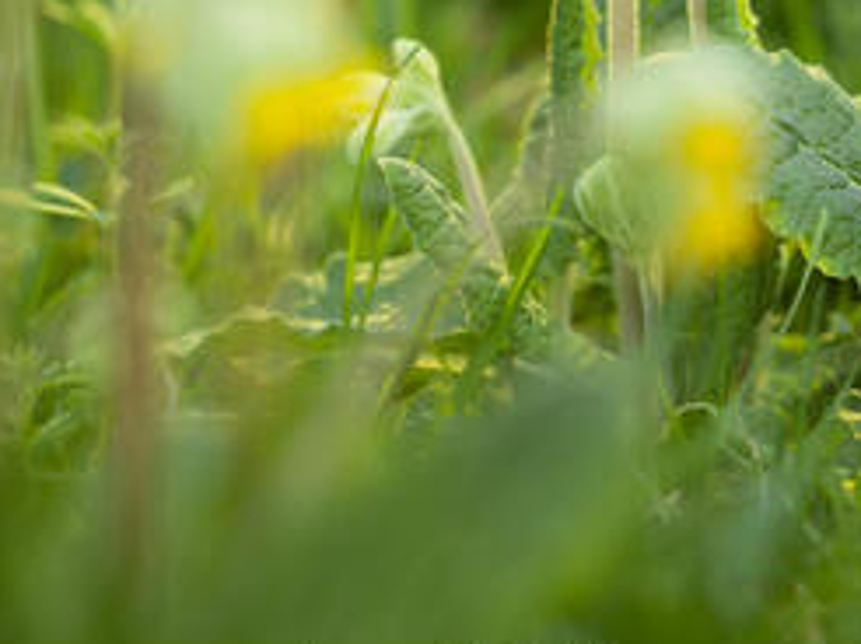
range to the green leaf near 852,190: 22 inches
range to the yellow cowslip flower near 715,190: 20 inches
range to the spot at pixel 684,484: 21 inches
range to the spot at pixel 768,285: 23 inches
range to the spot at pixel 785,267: 23 inches
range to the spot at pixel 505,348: 22 inches
